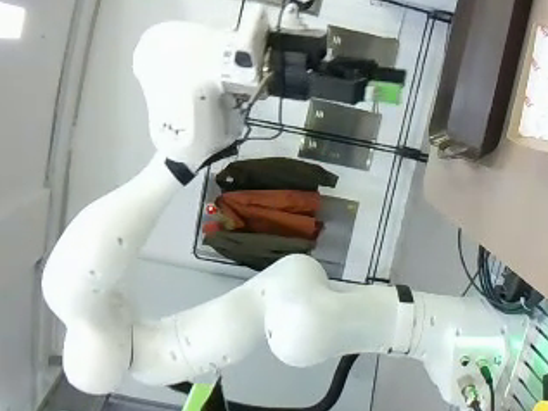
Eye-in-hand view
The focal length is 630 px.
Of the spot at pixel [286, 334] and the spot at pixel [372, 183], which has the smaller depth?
spot at pixel [286, 334]
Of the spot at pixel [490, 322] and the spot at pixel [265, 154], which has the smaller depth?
spot at pixel [490, 322]
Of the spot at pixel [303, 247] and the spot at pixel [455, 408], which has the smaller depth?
spot at pixel [455, 408]
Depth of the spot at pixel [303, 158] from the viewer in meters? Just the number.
4.46
